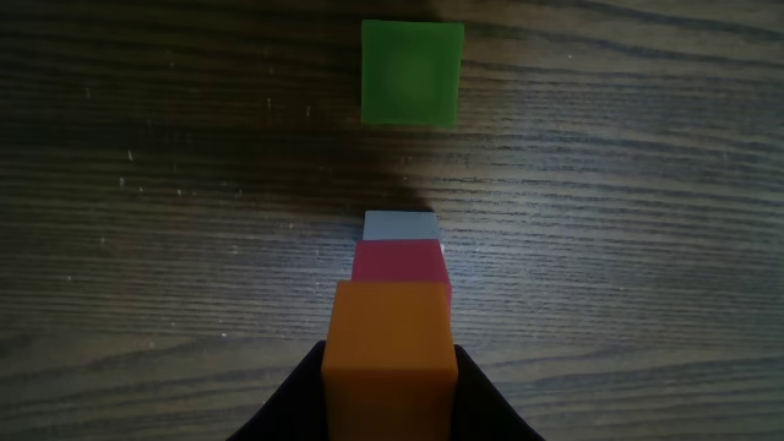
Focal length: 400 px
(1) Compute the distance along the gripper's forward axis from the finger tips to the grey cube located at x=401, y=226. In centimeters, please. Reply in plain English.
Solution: Moving straight along its axis, the tool tip reaches the level of the grey cube located at x=401, y=226 after 5.5 centimeters.
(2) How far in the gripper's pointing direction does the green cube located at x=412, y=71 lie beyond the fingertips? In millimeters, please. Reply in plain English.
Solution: Along the gripper's pointing direction, the green cube located at x=412, y=71 lies ahead of the fingertips by 42 millimeters.
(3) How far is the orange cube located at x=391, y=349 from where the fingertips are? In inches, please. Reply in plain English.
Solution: The distance from the fingertips to the orange cube located at x=391, y=349 is 0.8 inches.
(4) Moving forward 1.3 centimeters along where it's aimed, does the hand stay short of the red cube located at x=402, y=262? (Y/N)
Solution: Y
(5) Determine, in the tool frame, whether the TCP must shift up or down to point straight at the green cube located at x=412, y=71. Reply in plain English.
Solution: In the tool frame, pointing straight at the green cube located at x=412, y=71 requires the gripper to move up.
